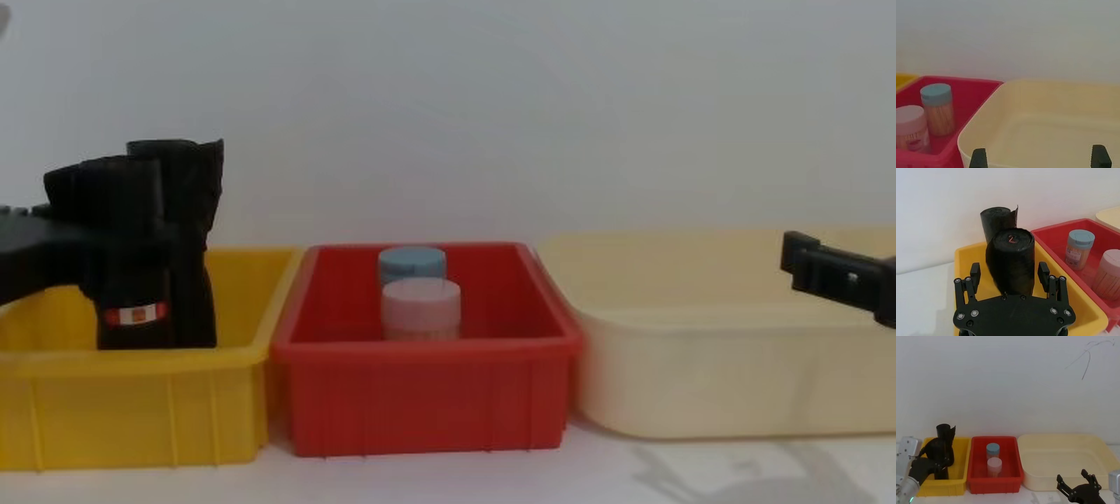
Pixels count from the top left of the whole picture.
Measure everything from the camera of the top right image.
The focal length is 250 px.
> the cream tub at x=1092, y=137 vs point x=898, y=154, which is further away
Measured from the camera, the farther of the cream tub at x=1092, y=137 and point x=898, y=154 is the cream tub at x=1092, y=137.
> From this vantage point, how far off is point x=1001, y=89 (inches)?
Point x=1001, y=89 sits 17.4 in from the camera.
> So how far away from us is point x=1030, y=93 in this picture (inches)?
The distance between the lens and point x=1030, y=93 is 19.0 in.
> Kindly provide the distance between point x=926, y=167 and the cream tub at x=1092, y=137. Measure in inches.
Going straight from point x=926, y=167 to the cream tub at x=1092, y=137 covers 10.6 in.
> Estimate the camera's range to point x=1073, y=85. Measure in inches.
Point x=1073, y=85 has a depth from the camera of 17.9 in.
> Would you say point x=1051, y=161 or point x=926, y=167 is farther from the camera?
Of point x=1051, y=161 and point x=926, y=167, the one farther from the camera is point x=1051, y=161.
